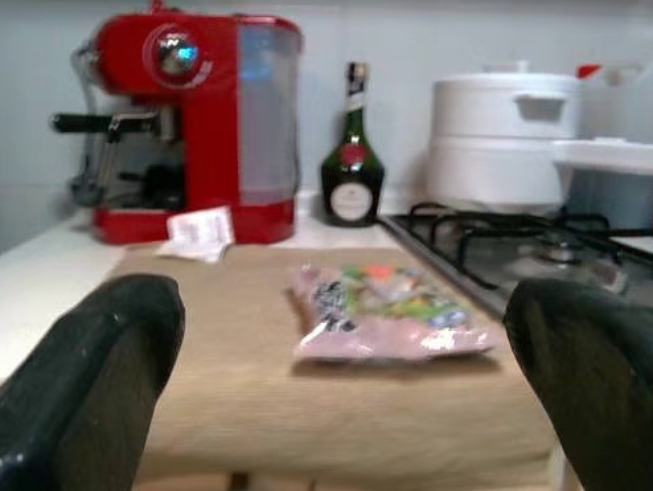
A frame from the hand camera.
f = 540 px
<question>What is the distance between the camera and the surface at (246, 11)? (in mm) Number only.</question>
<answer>833</answer>
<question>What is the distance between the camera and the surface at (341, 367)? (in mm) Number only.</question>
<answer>352</answer>
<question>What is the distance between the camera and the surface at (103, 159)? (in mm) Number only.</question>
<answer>654</answer>
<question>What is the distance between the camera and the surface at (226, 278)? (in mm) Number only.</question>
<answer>523</answer>
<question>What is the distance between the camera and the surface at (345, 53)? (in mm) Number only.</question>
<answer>858</answer>
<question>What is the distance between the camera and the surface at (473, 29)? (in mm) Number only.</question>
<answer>875</answer>
